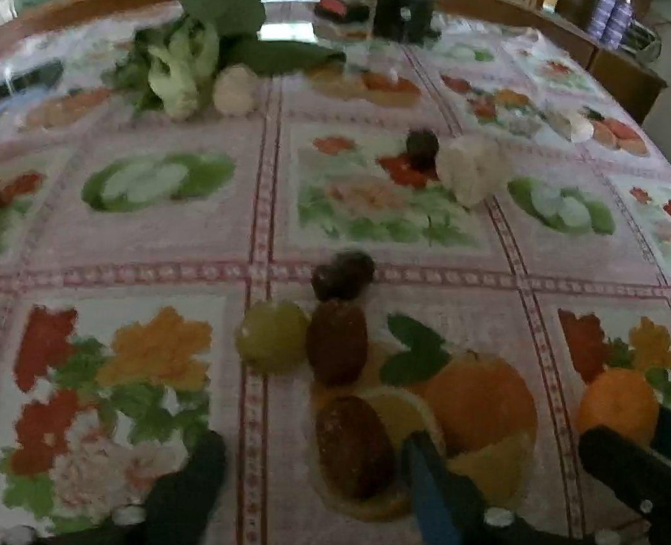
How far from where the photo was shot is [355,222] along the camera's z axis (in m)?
0.180

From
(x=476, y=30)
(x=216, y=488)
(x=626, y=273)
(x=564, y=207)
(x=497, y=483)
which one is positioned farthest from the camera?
(x=476, y=30)

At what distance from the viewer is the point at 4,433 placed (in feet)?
0.332

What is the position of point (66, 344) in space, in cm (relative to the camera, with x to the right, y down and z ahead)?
(-10.7, 2.5, 12.8)

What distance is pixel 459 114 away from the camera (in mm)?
266

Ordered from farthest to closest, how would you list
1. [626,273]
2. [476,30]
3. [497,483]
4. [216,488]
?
[476,30]
[626,273]
[497,483]
[216,488]

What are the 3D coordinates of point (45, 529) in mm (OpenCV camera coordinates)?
(-100, 83, 84)

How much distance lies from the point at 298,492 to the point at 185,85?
222mm

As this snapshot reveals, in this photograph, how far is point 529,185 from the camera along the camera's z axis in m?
0.223

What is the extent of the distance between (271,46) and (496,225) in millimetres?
231

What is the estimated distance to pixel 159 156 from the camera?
0.200m

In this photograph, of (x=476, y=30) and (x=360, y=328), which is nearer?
(x=360, y=328)

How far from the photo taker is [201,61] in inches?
8.61

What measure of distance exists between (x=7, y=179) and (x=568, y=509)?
352 millimetres

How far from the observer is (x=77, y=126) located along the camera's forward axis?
22.3 centimetres

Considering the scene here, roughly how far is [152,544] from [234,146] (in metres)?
0.195

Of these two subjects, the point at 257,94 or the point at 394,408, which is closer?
the point at 394,408

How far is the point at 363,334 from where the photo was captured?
0.130 m

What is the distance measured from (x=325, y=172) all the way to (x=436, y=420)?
132mm

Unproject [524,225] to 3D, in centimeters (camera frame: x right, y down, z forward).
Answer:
(10.3, -2.9, 19.8)

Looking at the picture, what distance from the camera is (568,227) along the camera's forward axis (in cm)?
20.4

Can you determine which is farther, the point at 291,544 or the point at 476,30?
the point at 476,30

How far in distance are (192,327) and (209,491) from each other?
0.067 metres
